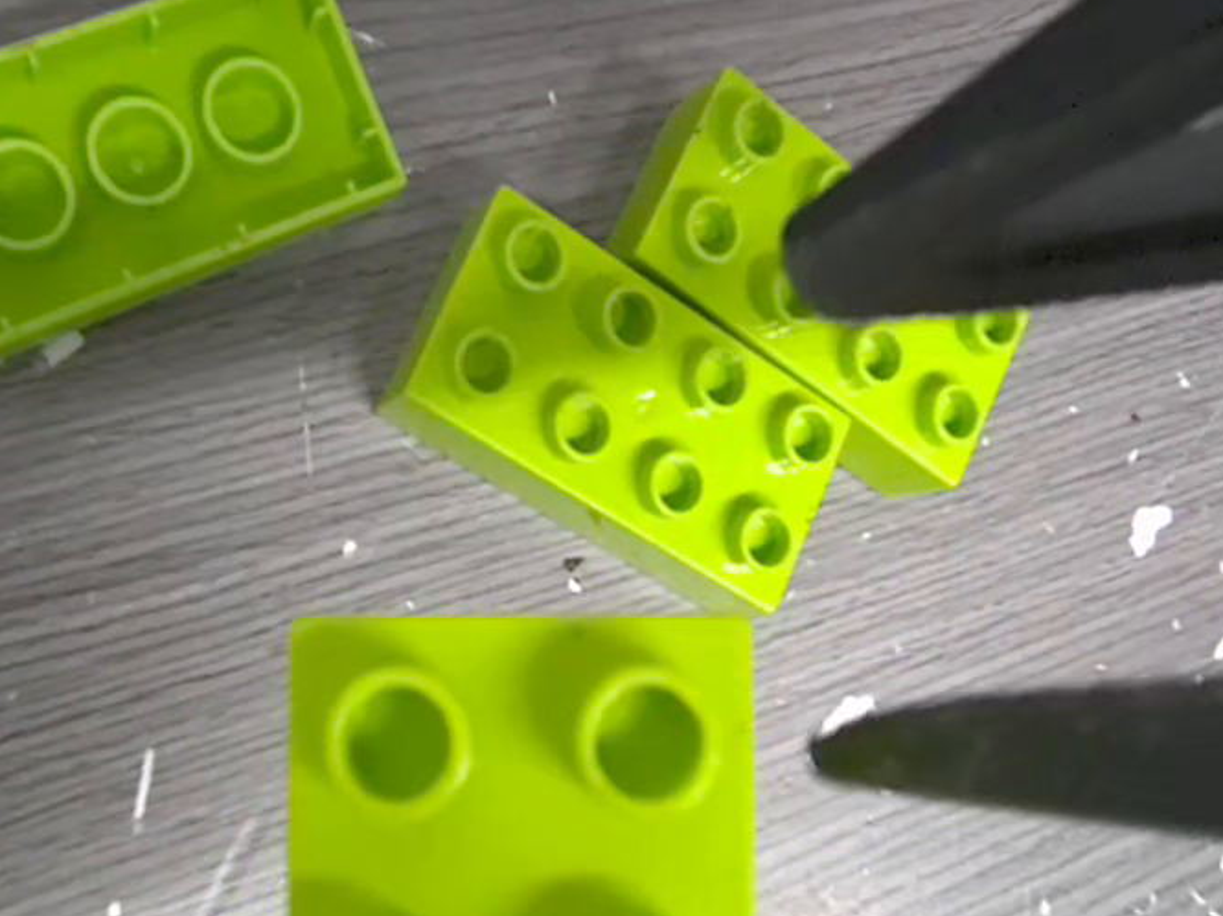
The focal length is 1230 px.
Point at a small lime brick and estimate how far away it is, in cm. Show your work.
Pixel: (572, 383)
Opposite edges: (436, 298), (812, 518)
Size in the image = √((812 − 436)² + (518 − 298)²) = 436 px
Physical size ≈ 6.4 cm
Depth = focal length × physical size ÷ size in the image = 1230 × 6.4 ÷ 436 = 18.1 cm
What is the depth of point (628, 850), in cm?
8.1
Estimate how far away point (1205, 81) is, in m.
0.085
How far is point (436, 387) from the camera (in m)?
0.167
